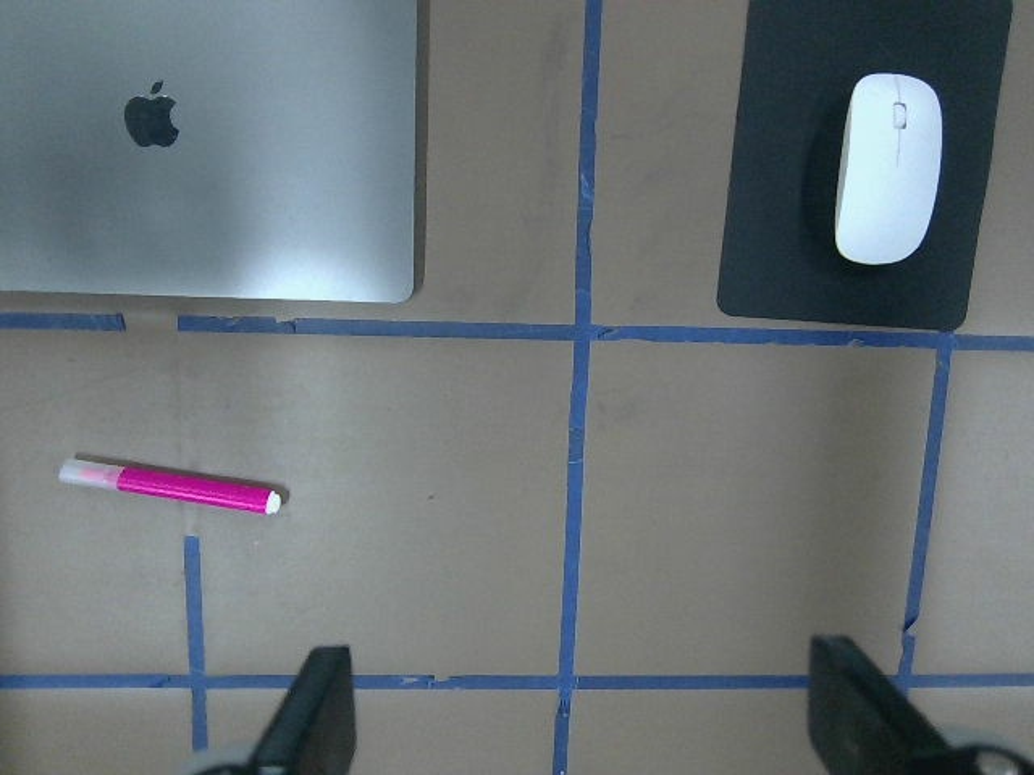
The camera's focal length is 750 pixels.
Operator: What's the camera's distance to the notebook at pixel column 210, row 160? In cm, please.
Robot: 43.8 cm
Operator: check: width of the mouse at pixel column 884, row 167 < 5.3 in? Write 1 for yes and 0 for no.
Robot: 1
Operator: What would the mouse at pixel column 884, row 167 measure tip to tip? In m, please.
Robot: 0.114 m
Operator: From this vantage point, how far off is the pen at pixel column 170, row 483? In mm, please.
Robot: 469 mm
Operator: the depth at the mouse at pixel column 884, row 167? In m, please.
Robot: 0.447 m
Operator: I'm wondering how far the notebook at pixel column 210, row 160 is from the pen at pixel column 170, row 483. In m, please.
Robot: 0.199 m
